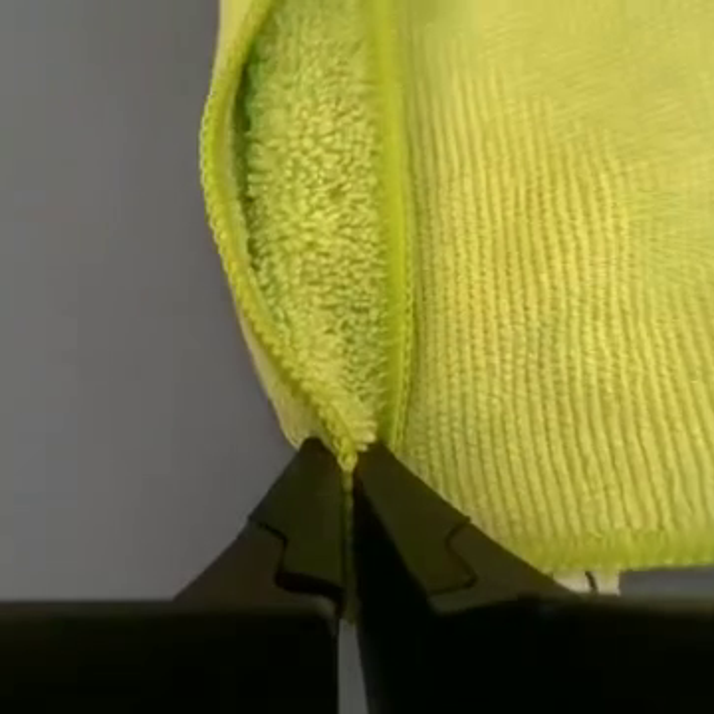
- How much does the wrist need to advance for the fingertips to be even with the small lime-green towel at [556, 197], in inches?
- 1.0 in
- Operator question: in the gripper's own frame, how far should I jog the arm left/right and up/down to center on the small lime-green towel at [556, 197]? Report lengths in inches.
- right by 1.7 in, up by 1.7 in
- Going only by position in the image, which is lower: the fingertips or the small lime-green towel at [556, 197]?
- the fingertips
